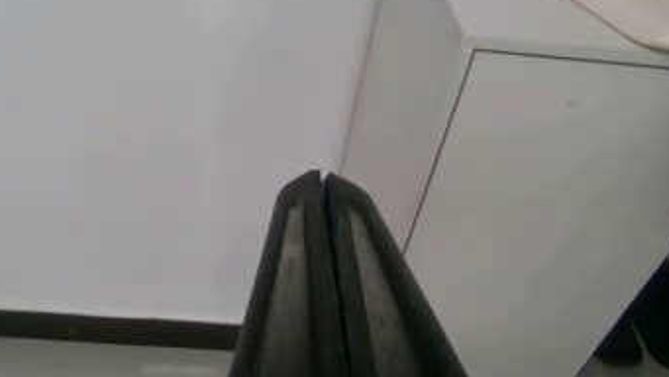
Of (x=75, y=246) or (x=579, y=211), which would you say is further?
(x=75, y=246)

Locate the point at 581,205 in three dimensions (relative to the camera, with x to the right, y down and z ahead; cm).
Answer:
(21.9, 1.6, 59.4)

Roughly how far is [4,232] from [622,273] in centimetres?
84.3

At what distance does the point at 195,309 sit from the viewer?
108.2 centimetres

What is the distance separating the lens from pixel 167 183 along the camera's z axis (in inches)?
35.48

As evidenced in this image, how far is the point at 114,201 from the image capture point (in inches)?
35.84

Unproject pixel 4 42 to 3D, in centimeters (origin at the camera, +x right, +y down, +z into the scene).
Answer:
(-40.8, -18.1, 74.2)

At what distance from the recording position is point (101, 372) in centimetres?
106.0

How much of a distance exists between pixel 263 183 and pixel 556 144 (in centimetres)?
47.4

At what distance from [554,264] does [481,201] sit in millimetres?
131

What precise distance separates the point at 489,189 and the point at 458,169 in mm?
41

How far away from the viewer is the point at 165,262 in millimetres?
1003

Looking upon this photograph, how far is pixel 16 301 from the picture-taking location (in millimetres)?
1021

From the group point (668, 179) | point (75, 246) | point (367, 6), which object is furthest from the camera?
point (75, 246)

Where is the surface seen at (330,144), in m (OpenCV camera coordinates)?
(-0.011, -0.061, 0.890)

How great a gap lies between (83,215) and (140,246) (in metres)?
0.103

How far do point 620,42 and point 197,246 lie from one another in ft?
2.247

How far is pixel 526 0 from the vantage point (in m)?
0.528

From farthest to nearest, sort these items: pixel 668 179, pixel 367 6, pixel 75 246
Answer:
pixel 75 246 > pixel 367 6 > pixel 668 179

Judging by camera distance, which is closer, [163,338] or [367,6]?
[367,6]

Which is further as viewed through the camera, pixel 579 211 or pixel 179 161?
pixel 179 161

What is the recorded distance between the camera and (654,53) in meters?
0.499

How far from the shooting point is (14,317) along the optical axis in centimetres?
103.0
